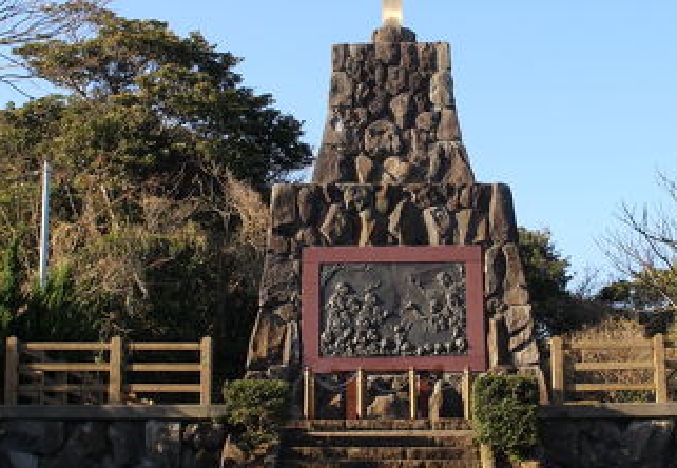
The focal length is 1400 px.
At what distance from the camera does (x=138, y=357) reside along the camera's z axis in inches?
1159

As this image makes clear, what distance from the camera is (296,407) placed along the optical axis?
64.5ft

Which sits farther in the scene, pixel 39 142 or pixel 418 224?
pixel 39 142

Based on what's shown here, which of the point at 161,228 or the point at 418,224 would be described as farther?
the point at 161,228

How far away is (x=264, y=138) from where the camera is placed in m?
37.5

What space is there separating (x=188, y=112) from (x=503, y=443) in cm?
2110

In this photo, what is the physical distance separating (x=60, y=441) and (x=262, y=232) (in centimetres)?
1397

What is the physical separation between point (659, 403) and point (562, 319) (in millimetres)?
18305

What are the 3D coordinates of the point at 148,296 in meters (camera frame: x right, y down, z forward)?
(-4.03, 1.32, 30.18)

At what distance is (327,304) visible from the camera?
66.8ft

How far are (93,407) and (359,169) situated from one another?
5.54 meters

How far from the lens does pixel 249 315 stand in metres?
31.7

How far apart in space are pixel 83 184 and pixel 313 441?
1735 centimetres

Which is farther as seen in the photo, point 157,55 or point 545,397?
point 157,55

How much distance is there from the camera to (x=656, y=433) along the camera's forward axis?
18.3 meters

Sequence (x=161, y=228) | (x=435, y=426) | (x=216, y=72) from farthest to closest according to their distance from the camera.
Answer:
1. (x=216, y=72)
2. (x=161, y=228)
3. (x=435, y=426)

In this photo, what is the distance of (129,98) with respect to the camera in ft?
120

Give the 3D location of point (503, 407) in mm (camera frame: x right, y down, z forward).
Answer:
(2015, 2130, 17172)

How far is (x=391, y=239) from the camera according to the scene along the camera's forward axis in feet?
68.1

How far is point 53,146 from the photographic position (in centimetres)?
3516

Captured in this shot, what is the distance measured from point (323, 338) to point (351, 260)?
48.0 inches

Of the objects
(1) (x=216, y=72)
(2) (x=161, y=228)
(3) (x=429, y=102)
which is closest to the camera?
(3) (x=429, y=102)

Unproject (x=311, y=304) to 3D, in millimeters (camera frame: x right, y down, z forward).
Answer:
(-393, 1020, 20372)
